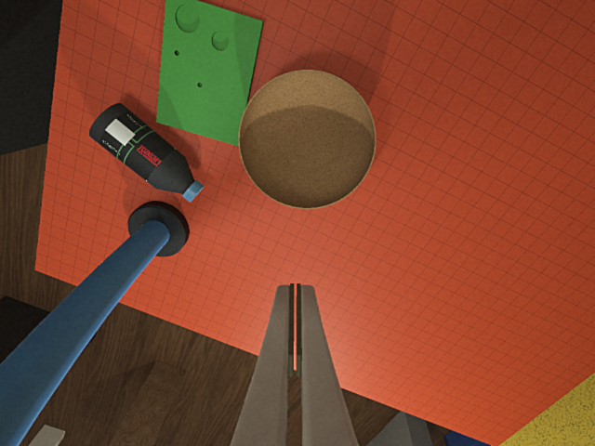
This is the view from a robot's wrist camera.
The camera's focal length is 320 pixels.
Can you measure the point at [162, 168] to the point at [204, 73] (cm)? About 13.0 centimeters
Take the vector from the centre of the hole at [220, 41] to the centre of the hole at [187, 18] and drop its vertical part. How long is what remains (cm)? About 4.3 centimeters
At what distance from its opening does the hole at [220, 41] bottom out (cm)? About 0.4 centimeters
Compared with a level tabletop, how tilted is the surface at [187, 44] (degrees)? About 0°
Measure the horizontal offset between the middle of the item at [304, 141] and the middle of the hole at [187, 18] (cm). About 19.7 centimeters
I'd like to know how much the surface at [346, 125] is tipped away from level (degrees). About 30°
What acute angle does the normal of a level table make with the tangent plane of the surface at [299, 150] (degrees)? About 90°
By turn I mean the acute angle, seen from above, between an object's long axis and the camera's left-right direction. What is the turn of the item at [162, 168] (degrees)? About 43°
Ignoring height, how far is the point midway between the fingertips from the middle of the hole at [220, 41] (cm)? About 15.7 centimeters
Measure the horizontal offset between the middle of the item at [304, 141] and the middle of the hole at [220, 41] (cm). About 15.5 centimeters
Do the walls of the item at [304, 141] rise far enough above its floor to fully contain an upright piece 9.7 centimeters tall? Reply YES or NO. NO
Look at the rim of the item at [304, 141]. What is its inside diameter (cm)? About 16.0 centimeters
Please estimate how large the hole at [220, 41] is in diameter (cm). About 2.1 centimeters
